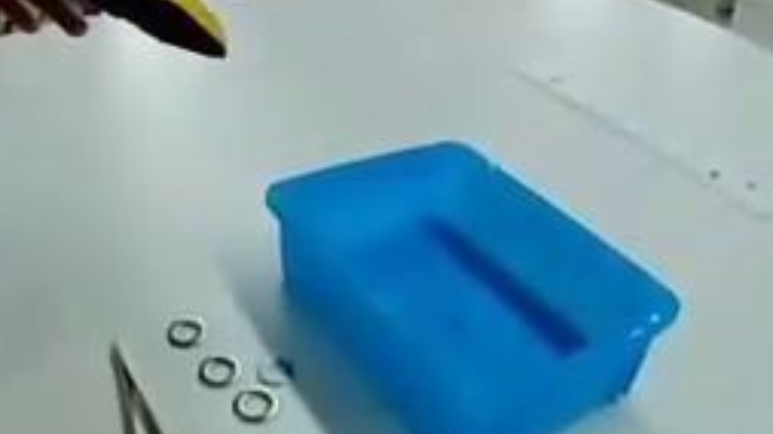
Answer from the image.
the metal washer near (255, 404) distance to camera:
27 centimeters
